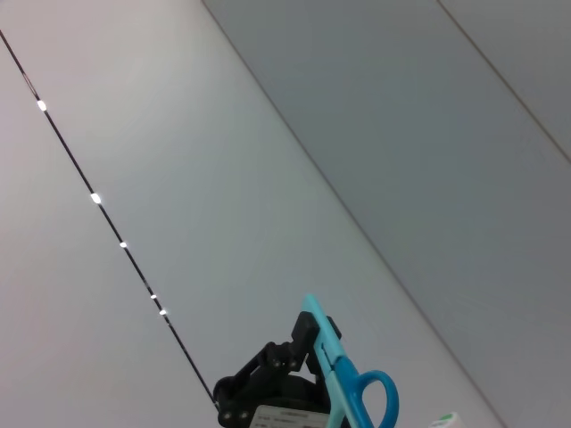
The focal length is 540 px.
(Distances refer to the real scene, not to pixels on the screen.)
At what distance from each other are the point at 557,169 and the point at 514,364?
0.310m

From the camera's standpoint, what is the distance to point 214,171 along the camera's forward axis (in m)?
0.934

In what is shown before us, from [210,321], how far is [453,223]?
1.298 feet

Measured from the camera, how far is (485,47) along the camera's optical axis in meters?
0.547

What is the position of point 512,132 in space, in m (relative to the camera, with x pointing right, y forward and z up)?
(0.229, 0.565, 0.087)

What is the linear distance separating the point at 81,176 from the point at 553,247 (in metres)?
0.713

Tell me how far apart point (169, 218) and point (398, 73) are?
442 millimetres

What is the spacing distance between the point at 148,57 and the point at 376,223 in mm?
517

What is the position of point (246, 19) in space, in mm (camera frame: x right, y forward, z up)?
(-75, 917, 332)

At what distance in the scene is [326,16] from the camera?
2.403 ft

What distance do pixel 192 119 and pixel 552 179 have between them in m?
0.620

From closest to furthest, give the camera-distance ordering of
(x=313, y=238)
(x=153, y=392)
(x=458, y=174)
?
(x=458, y=174) < (x=153, y=392) < (x=313, y=238)

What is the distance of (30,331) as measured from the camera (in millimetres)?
792

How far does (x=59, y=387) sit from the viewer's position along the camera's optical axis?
76.1 centimetres

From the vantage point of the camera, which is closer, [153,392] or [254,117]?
[153,392]

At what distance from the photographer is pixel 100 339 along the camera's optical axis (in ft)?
2.634

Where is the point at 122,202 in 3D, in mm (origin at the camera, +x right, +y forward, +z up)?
(-279, 898, 21)

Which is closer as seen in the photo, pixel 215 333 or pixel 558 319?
pixel 558 319

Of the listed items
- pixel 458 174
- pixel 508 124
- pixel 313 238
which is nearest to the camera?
pixel 508 124

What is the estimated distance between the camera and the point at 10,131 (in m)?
0.913

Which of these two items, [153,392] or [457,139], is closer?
[457,139]

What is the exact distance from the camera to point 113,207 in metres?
0.894

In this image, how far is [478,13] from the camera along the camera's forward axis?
1.762 feet
